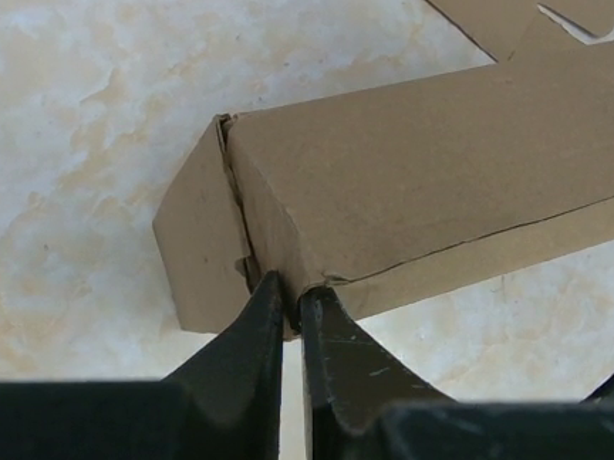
- State whether the box at column 397, row 190 appears left or right of the gripper.
- right
- How much more forward travel do the fingers need to be level with the box at column 397, row 190?
- 16 millimeters
